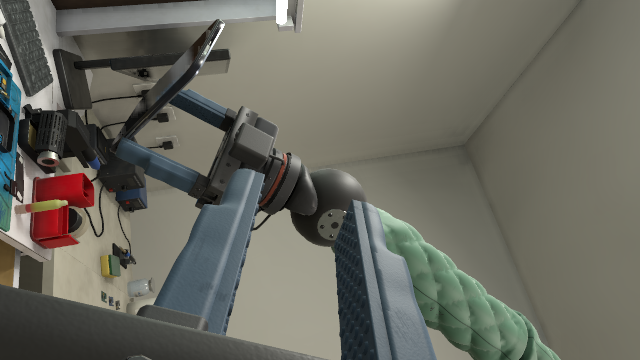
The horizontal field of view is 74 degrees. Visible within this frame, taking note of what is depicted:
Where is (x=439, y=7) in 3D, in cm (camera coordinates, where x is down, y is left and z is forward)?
(-59.0, -40.9, 146.1)

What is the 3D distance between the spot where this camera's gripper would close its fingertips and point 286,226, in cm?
204.3

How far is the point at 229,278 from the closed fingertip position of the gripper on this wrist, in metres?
0.06

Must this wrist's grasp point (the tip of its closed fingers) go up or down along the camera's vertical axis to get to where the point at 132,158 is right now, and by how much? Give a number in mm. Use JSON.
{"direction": "up", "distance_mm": 30}

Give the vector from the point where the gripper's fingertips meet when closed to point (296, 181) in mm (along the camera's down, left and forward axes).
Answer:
(-9, 18, 290)

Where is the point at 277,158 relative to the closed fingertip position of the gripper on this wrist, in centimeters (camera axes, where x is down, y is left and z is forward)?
(-3.2, 3.6, 27.8)

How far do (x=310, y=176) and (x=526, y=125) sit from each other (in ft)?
5.95

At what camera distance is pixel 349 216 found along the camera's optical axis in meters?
0.14

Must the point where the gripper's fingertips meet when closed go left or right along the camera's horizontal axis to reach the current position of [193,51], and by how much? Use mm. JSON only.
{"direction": "left", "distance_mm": 97}

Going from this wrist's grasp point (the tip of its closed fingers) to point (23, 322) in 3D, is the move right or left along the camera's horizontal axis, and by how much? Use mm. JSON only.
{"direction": "left", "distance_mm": 31}

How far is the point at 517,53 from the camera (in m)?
1.81

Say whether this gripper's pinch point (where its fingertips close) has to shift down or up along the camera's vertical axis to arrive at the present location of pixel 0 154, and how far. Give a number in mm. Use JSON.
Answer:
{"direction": "up", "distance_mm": 54}

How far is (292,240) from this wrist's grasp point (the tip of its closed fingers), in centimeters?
202.1

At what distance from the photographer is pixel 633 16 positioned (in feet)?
4.62

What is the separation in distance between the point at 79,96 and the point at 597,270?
1932 mm

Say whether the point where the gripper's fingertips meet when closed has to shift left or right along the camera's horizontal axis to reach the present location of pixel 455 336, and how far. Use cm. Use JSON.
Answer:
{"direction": "right", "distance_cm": 17.8}

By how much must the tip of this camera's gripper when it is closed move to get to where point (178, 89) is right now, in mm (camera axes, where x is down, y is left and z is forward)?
(-80, 102, 176)

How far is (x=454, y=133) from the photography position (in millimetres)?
2366

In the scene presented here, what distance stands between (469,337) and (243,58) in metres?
1.20

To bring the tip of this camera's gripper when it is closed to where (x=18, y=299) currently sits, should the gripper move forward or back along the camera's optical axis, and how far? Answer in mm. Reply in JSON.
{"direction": "back", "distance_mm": 95}
